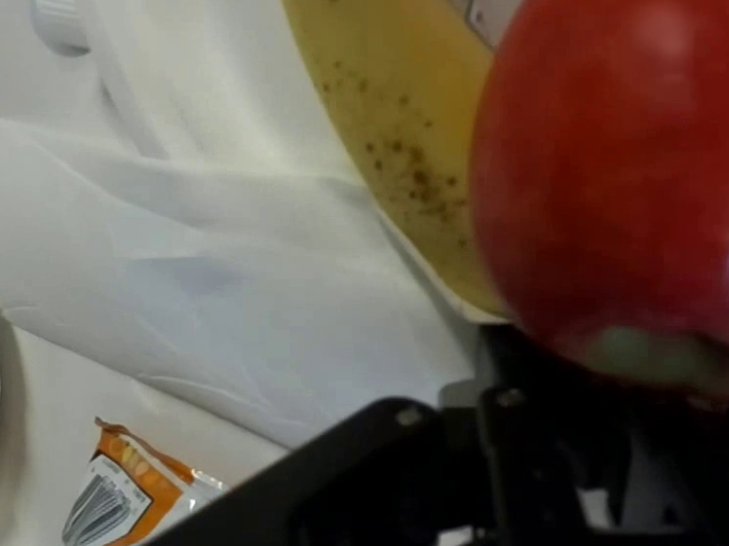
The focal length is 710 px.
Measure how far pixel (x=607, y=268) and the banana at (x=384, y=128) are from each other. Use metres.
It comes to 0.067 meters.

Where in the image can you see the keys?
I can't find the keys in this picture.

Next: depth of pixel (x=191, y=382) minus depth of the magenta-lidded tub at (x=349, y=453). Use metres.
This photo doesn't show any magenta-lidded tub.

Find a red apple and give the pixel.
(x=723, y=165)

